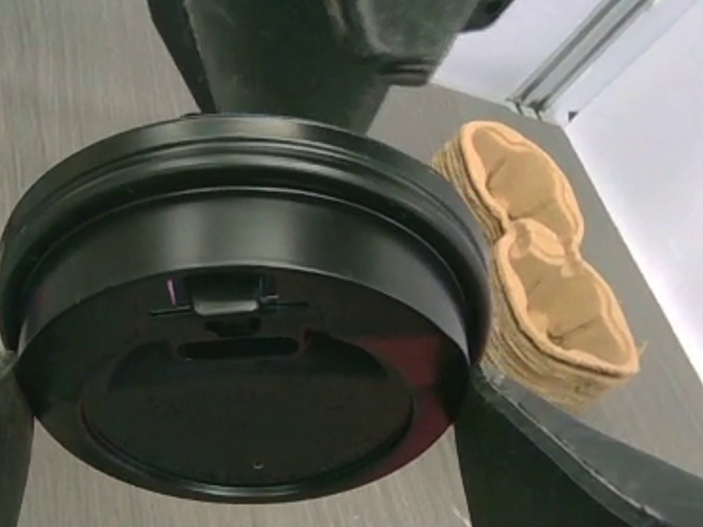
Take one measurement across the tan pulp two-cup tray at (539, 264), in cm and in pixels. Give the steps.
True span ≈ 21.2 cm
Opposite edges: (466, 124), (585, 404)
Span in the image = √((585 - 466)² + (404 - 124)²) = 304 px
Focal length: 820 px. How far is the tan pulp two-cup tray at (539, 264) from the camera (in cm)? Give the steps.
Distance = focal length × true span / span in the image = 820 × 21.2 / 304 = 57.2 cm
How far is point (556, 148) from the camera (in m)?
0.854
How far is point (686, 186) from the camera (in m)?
0.772
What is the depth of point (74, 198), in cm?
11.8
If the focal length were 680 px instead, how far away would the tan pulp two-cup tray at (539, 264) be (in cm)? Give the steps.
Distance = focal length × true span / span in the image = 680 × 21.2 / 304 = 47.4 cm
